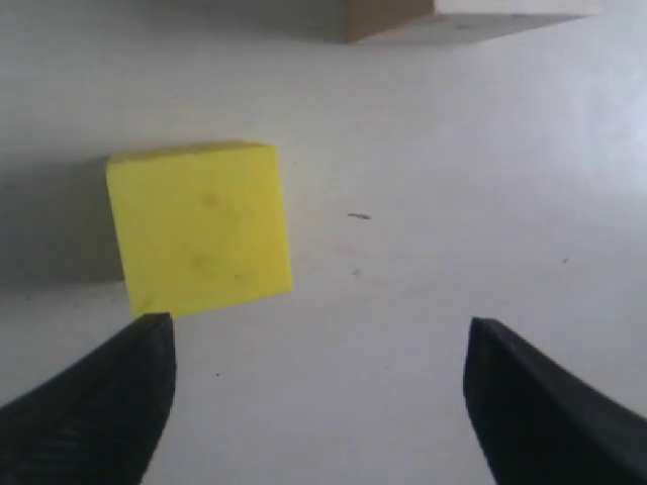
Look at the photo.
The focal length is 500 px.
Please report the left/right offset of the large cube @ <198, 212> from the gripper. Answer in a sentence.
The lateral shift required before the jaws line up with the large cube @ <198, 212> is 4.6 centimetres left.
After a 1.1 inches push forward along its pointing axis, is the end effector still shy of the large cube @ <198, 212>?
Yes.
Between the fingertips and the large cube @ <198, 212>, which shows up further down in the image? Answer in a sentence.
In the image, the fingertips appear further down.
